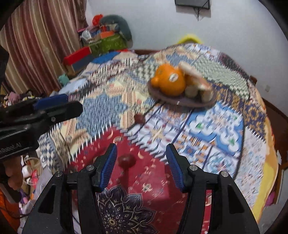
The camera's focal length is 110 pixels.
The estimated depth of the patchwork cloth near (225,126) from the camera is 18.2 centimetres.
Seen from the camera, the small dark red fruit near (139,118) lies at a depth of 21.7 centimetres.
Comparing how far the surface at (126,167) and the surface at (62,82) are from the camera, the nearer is the surface at (126,167).
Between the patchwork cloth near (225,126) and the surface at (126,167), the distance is 20.8 centimetres.
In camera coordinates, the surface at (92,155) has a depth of 17.1 centimetres.
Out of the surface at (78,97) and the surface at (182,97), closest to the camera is the surface at (182,97).
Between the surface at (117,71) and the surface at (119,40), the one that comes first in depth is the surface at (117,71).
